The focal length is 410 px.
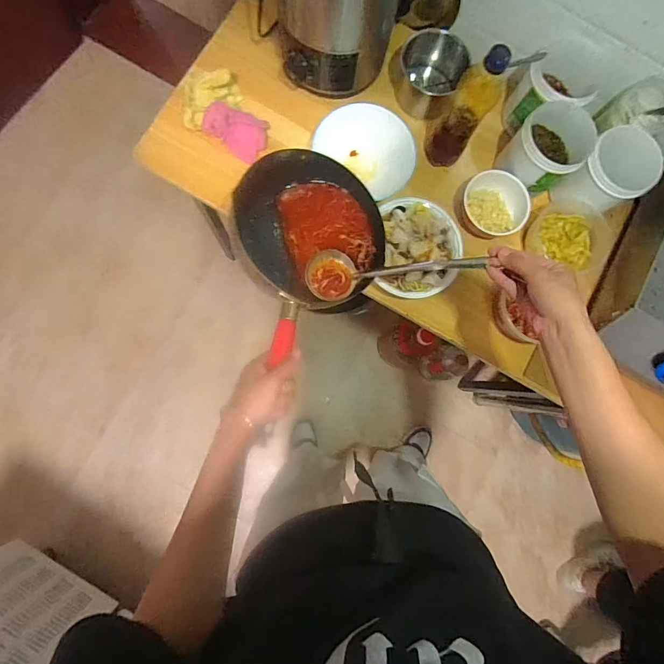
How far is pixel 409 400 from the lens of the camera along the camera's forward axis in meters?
1.465

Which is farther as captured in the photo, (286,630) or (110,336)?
(110,336)

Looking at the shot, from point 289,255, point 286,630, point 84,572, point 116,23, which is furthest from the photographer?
point 116,23

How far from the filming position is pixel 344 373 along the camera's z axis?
4.849ft

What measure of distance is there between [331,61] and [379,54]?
0.098 metres

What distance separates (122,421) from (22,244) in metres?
0.720

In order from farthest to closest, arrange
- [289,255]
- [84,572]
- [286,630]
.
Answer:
1. [84,572]
2. [289,255]
3. [286,630]

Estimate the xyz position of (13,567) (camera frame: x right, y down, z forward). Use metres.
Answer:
(-0.821, 0.607, 1.043)

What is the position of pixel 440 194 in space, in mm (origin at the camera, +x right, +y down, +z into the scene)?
(235, -296, 873)

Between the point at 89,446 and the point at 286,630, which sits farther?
the point at 89,446

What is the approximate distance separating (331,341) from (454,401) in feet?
1.612

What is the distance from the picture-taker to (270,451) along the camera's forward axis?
142.0cm

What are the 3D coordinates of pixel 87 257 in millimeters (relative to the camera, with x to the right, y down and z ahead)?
(-861, -262, 1426)

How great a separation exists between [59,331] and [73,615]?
0.841 meters

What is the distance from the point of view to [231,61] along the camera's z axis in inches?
29.46

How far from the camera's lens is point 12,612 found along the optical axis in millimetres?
936

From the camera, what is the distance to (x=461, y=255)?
0.691 metres

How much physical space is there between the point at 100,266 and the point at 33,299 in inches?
9.52

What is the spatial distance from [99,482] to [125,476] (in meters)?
0.082

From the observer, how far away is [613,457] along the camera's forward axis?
1.245 ft

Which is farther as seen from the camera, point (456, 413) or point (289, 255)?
point (456, 413)

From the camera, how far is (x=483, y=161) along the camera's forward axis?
802 millimetres

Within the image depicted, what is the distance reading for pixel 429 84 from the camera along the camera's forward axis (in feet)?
2.484
